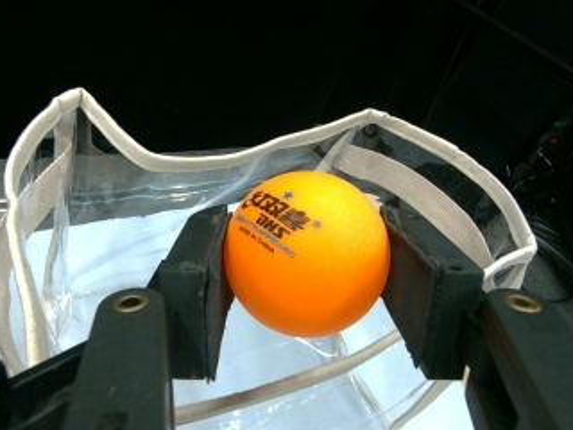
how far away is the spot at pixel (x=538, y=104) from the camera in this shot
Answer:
approximately 128.6 cm
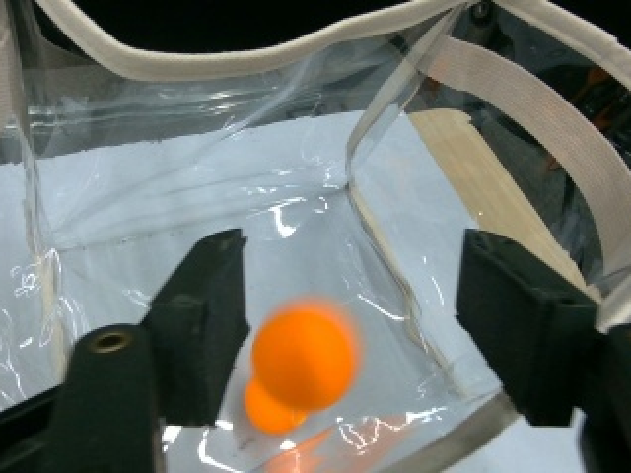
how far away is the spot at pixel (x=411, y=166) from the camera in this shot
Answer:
approximately 41.0 cm
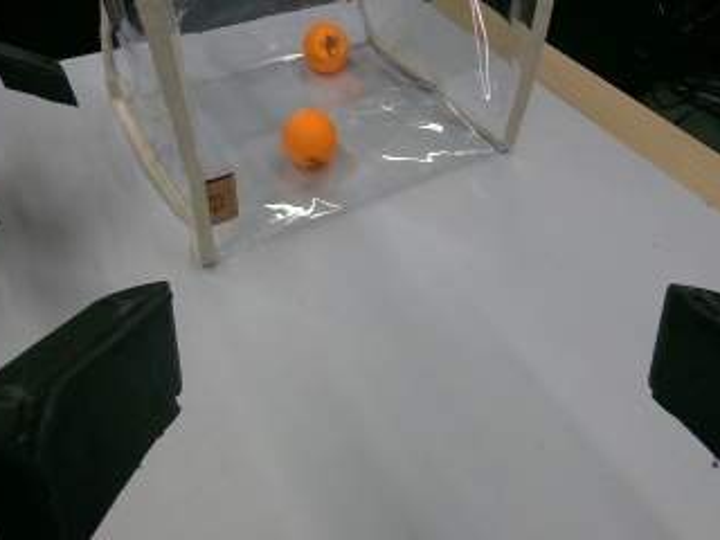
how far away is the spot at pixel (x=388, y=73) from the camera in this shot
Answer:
approximately 44.7 cm
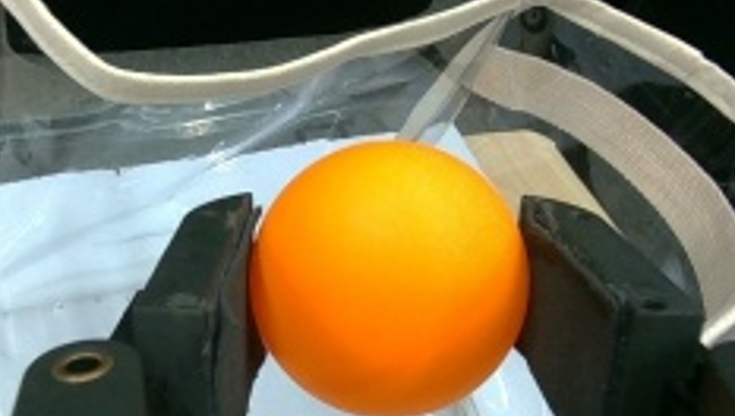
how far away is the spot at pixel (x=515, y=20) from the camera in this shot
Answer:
approximately 27.4 cm
